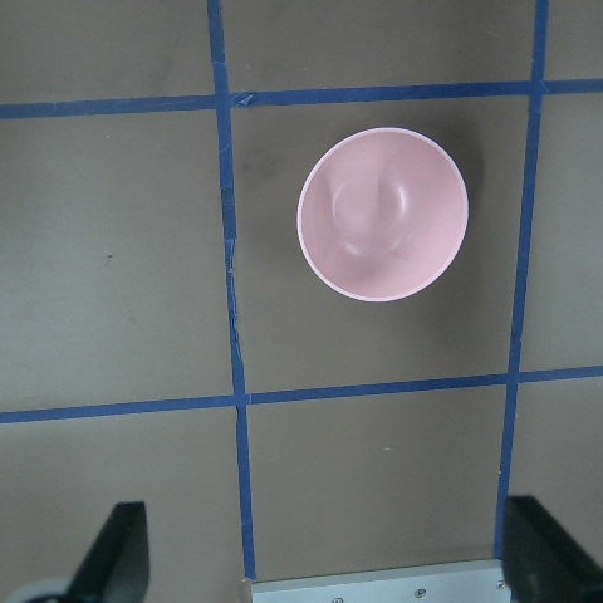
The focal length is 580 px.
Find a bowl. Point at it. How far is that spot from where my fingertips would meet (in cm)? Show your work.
Where the fingertips would meet: pixel (321, 513), depth ≈ 16.0 cm
Bowl: pixel (382, 207), depth ≈ 44.9 cm
Forward = object depth - fingertip depth = 44.9 - 16.0 = 28.9 cm
Right of the fingertips ≈ 6.9 cm
Down from the fingertips ≈ -13.1 cm
Straight-line distance = sqrt(forward^2 + right^2 + down^2) = sqrt(28.9^2 + 6.9^2 + (-13.1)^2) = 32.5 cm
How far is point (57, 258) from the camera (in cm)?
44.1
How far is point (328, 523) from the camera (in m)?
0.53
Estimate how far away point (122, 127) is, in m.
0.42
